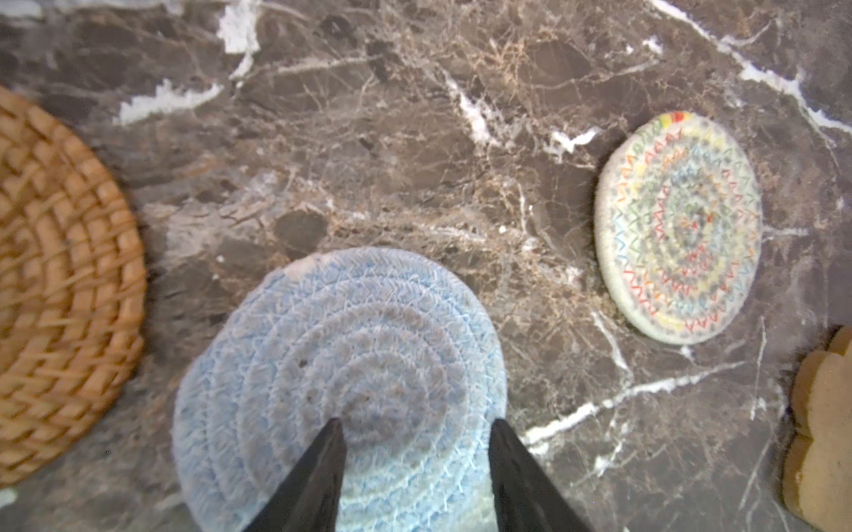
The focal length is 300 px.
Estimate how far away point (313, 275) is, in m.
0.10
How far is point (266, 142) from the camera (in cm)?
9.7
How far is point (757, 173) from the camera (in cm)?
17.0
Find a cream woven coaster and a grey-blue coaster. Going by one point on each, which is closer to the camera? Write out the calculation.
Cream woven coaster: pixel (677, 224), depth ≈ 14.2 cm
Grey-blue coaster: pixel (340, 351), depth ≈ 9.7 cm
Depths: 9.7 < 14.2
Closer to the camera: grey-blue coaster
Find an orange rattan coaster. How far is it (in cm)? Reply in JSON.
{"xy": [61, 284], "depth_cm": 7.8}
